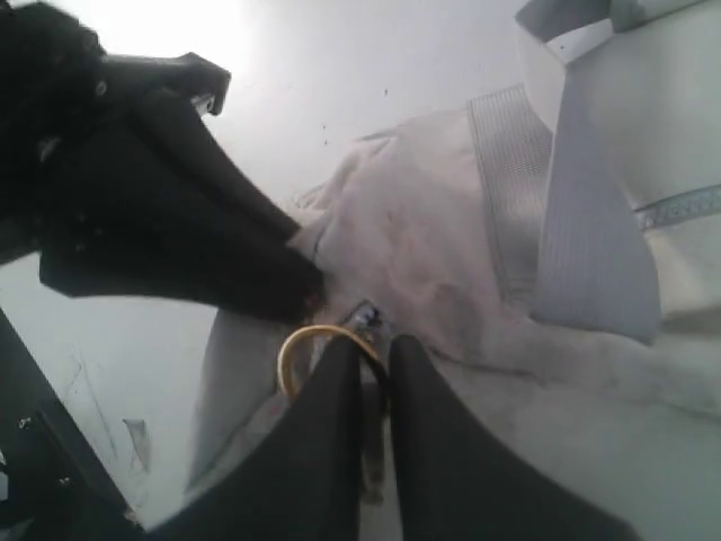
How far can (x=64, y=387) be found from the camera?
48.1cm

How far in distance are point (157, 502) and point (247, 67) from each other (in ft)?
1.066

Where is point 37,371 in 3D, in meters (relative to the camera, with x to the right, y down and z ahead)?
(-0.291, 0.114, 0.508)

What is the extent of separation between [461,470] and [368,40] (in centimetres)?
34.2

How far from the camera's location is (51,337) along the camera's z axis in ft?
1.664

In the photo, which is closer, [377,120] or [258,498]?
[258,498]

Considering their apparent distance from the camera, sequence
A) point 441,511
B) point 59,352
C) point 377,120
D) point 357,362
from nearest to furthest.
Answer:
point 441,511 < point 357,362 < point 377,120 < point 59,352

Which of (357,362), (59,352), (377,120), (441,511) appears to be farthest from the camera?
(59,352)

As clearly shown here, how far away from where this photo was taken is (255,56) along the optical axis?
16.92 inches

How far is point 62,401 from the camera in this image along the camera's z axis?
0.477 metres

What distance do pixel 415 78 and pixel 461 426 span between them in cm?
29.3

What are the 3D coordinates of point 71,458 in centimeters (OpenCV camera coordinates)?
(-23.1, 17.1, 45.0)

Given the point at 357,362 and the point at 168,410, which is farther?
the point at 168,410

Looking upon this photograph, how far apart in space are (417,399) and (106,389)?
0.425m

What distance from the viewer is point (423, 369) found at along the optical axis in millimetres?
100

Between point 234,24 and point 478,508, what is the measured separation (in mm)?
458

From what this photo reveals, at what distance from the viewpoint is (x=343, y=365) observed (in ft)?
0.338

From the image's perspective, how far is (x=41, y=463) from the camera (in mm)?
452

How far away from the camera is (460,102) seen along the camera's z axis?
323mm

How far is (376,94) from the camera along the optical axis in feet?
1.174

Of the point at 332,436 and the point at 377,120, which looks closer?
the point at 332,436

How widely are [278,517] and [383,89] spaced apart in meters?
0.323

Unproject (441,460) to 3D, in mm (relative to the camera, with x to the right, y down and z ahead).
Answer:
(11, 28, 73)
